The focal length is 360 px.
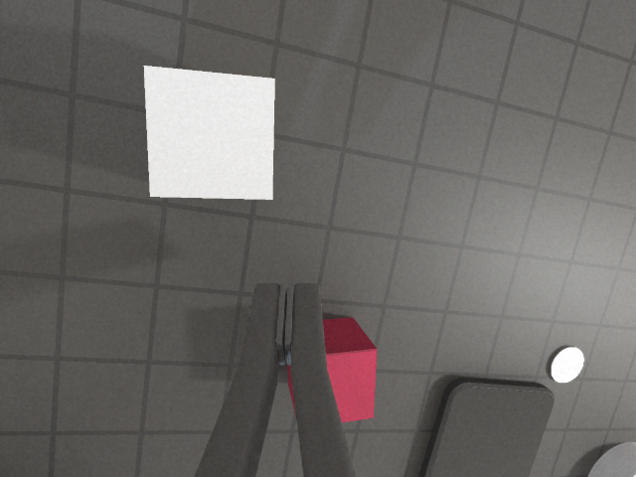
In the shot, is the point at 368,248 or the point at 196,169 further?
the point at 368,248

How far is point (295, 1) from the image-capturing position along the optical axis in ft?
0.486

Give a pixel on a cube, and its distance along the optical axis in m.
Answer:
[209,134], 0.115 m

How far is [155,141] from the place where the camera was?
11.2cm

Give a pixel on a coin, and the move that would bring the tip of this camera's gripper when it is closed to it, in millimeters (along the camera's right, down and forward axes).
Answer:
(565, 364), offset (164, 56, 89)

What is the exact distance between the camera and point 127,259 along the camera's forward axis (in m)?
0.154

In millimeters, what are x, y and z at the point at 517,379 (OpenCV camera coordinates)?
(121, 85, 217)

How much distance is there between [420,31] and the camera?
16.2cm

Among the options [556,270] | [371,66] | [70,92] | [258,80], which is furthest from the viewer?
[556,270]

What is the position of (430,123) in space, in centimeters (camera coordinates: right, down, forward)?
(5.4, -5.5, 17.2)

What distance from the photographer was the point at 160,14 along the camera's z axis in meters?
0.139

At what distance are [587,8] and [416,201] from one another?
5.03 inches

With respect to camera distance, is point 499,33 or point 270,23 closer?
point 270,23

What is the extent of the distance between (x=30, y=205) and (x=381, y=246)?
0.151 m

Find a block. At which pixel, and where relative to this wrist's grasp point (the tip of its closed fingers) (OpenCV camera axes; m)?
[349,369], offset (0.024, 0.034, 0.019)

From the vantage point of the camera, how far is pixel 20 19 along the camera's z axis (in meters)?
0.129

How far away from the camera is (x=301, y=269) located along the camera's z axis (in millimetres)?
172

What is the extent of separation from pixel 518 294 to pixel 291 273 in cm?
13.2

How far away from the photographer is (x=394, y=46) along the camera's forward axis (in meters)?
0.161

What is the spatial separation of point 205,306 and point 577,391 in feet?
0.782
